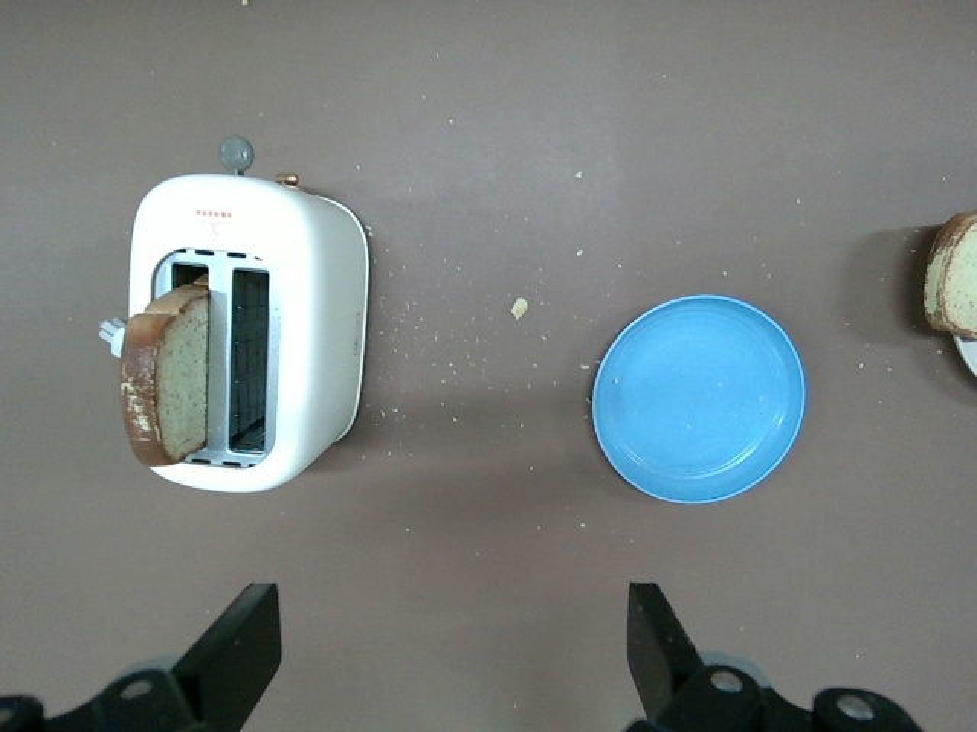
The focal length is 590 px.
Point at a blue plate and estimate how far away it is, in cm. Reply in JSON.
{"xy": [699, 380], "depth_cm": 56.1}
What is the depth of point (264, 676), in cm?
14.3
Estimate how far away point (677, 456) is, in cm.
57.3
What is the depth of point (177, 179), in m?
0.388
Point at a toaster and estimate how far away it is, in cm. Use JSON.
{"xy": [280, 255], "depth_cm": 39.0}
